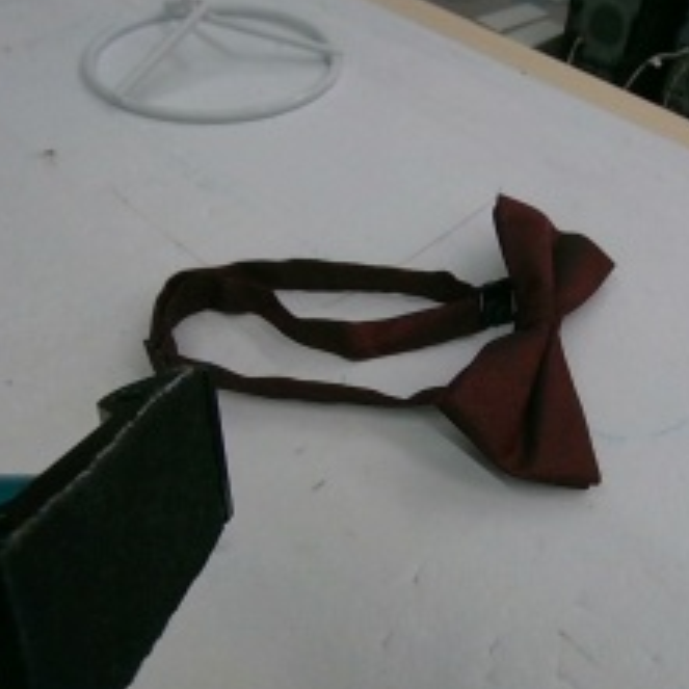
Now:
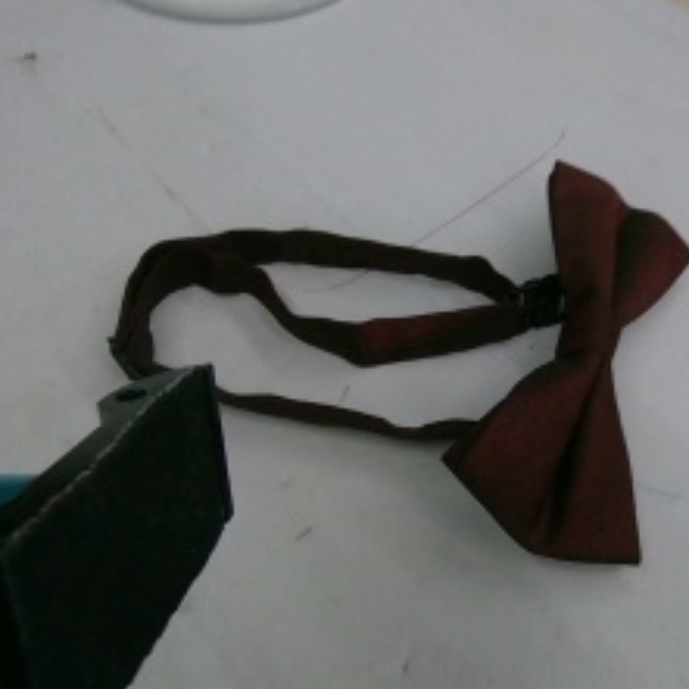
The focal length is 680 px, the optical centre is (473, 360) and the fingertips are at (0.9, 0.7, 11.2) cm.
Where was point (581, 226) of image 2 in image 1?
[523, 238]
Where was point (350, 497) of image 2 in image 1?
[354, 457]
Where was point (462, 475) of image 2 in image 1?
[450, 410]
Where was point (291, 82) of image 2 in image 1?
[273, 162]
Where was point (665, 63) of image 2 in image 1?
[576, 137]
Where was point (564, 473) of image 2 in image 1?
[531, 413]
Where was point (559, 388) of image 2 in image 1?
[519, 349]
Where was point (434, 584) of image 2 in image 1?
[432, 516]
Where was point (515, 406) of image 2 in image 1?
[487, 359]
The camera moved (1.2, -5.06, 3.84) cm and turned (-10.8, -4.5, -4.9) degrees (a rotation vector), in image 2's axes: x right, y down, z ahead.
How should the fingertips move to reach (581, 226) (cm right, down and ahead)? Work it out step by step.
In image 1: (523, 238)
Lens distortion: small
Corrected for the turn = (523, 238) rotated by (10.8, 4.5, 4.9) degrees = (598, 105)
Shift in y = 105 − 226 = -121 px
Pixels from centre = 105 − 360 = -255 px
Depth = (focal length × move down − pixels from centre × move ahead) ÷ shift = (680 × (-5.06) − (-255) × 3.84) ÷ (-121) = (-3440.8 − (-979.2)) ÷ (-121) = -2461.6 ÷ (-121) = 20.3 cm
Right of the camera = (x − centre x) × depth ÷ focal length = (581 − 473) × 20.3 ÷ 680 = 3.2 cm
Down from the camera = (y − centre y) × depth ÷ focal length = (226 − 360) × 20.3 ÷ 680 = -4.0 cm
Offset = (right, down, depth) − fingertips = (3.2, -4.0, 20.3) − (0.9, 0.7, 11.2) = (2.3, -4.7, 9.1) cm
Between the fingers? no
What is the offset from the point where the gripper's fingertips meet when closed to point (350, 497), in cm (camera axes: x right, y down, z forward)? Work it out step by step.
In image 1: (354, 457)
Lens distortion: small
Corrected for the turn = (354, 457) rotated by (10.8, 4.5, 4.9) degrees = (407, 320)
Shift in y = 320 − 497 = -177 px
Pixels from centre = 320 − 360 = -40 px
Depth = (focal length × move down − pixels from centre × move ahead) ÷ shift = (680 × (-5.06) − (-40) × 3.84) ÷ (-177) = (-3440.8 − (-153.6)) ÷ (-177) = -3287.2 ÷ (-177) = 18.6 cm
Right of the camera = (x − centre x) × depth ÷ focal length = (350 − 473) × 18.6 ÷ 680 = -3.4 cm
Down from the camera = (y − centre y) × depth ÷ focal length = (497 − 360) × 18.6 ÷ 680 = 3.7 cm
Offset = (right, down, depth) − fingertips = (-3.4, 3.7, 18.6) − (0.9, 0.7, 11.2) = (-4.3, 3.0, 7.4) cm
Between the fingers? no
